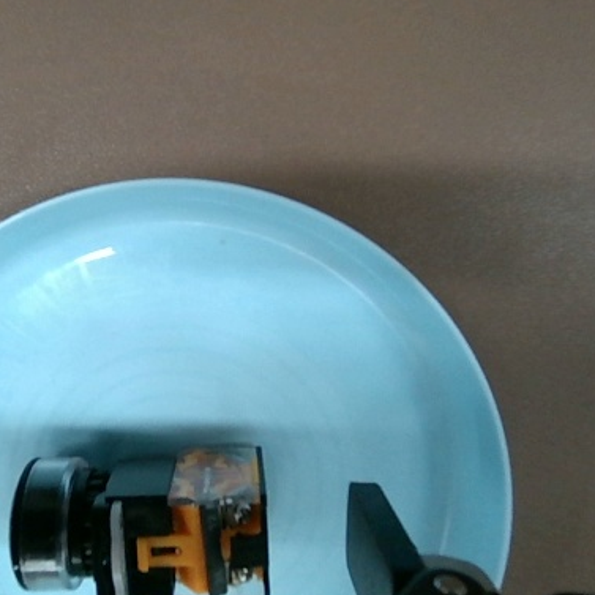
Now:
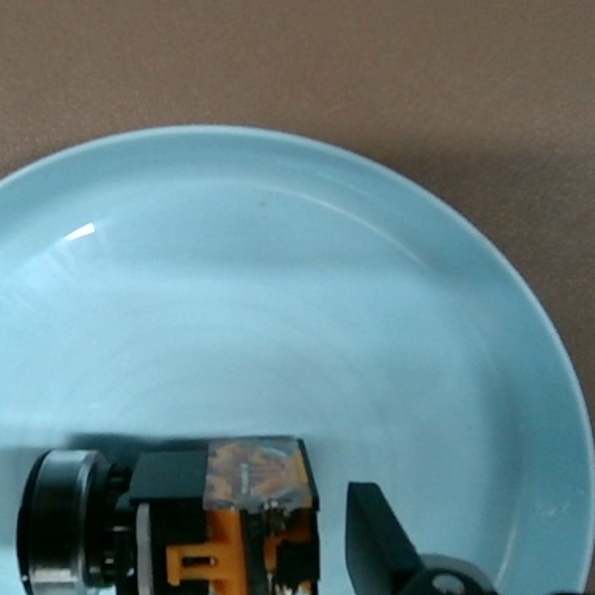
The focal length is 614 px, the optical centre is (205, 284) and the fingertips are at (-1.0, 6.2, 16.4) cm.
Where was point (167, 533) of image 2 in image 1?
[138, 527]
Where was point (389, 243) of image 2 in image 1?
[330, 275]
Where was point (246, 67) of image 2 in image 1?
[207, 123]
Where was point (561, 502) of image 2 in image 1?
[484, 498]
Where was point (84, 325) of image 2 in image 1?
[69, 347]
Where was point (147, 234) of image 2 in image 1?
[123, 268]
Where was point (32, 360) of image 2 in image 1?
[24, 377]
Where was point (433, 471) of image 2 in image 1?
[375, 470]
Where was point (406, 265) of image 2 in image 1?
[346, 293]
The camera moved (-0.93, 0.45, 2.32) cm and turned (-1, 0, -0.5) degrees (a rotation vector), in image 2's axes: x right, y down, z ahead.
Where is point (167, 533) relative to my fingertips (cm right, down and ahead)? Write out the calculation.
Same point in image 1: (138, 527)
Lens distortion: small
Corrected for the turn = (138, 527) rotated by (1, 0, 0.5) degrees = (136, 514)
Parallax in x = 136 - 167 = -31 px
Pixels from centre = 136 - 205 = -69 px
Depth = (focal length · move right - pixels from centre · move ahead) / parallax = (614 · (-0.93) - (-69) · 2.32) / (-31) = (-571.02 - (-160.08)) / (-31) = -410.94 / (-31) = 13.3 cm
Right of the camera = (x - centre x) · depth / focal length = (167 - 205) · 13.3 / 614 = -0.8 cm
Down from the camera = (y - centre y) · depth / focal length = (533 - 284) · 13.3 / 614 = 5.4 cm
From the fingertips = (right, down, depth) - fingertips = (-0.8, 5.4, 13.3) - (-1.0, 6.2, 16.4) = (0.2, -0.8, -3.1) cm
Would closing now pinch that exact spot? maybe
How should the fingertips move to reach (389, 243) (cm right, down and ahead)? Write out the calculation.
Same point in image 1: (330, 275)
Lens distortion: small
Corrected for the turn = (330, 275) rotated by (1, 0, 0.5) degrees = (330, 265)
Parallax in x = 330 - 389 = -59 px
Pixels from centre = 330 - 205 = 125 px
Depth = (focal length · move right - pixels from centre · move ahead) / parallax = (614 · (-0.93) - 125 · 2.32) / (-59) = (-571.02 - 290) / (-59) = -861.02 / (-59) = 14.6 cm
Right of the camera = (x - centre x) · depth / focal length = (389 - 205) · 14.6 / 614 = 4.4 cm
Down from the camera = (y - centre y) · depth / focal length = (243 - 284) · 14.6 / 614 = -1.0 cm
From the fingertips = (right, down, depth) - fingertips = (4.4, -1.0, 14.6) - (-1.0, 6.2, 16.4) = (5.4, -7.2, -1.8) cm
Would closing now pinch that exact spot? no
